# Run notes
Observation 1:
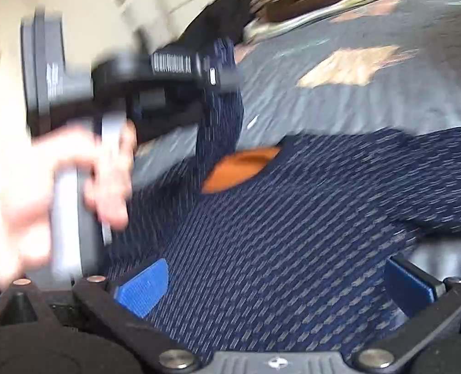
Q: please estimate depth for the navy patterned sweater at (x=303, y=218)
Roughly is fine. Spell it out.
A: Three hundred thirty-three millimetres.
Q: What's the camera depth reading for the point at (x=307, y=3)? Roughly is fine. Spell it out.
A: One thousand one hundred twenty millimetres.
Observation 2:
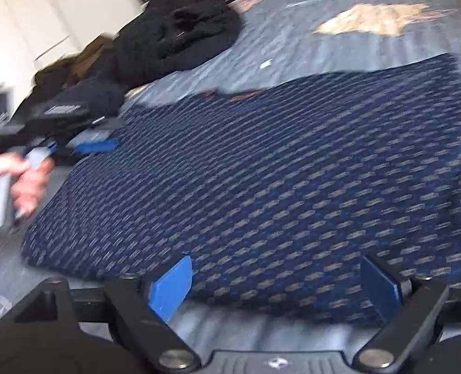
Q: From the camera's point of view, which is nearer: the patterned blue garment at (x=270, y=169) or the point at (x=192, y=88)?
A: The patterned blue garment at (x=270, y=169).
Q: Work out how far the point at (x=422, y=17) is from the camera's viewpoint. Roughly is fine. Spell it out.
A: Four hundred sixty-seven millimetres.
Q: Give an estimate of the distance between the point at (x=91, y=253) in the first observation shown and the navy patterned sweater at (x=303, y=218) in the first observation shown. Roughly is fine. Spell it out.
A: Two hundred six millimetres.
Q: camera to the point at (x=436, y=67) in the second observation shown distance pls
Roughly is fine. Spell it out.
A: Two hundred seventy-eight millimetres.
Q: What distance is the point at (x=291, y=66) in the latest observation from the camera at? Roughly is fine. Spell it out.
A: Four hundred ninety-one millimetres.
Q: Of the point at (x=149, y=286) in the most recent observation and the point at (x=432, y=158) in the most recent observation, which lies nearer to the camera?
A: The point at (x=149, y=286) in the most recent observation.
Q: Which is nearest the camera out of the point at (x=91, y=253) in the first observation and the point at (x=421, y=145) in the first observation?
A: The point at (x=91, y=253) in the first observation.
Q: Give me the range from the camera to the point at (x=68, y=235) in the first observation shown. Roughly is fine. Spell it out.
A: Two hundred one millimetres.
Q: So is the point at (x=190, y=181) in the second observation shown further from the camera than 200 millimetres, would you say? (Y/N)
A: Y.
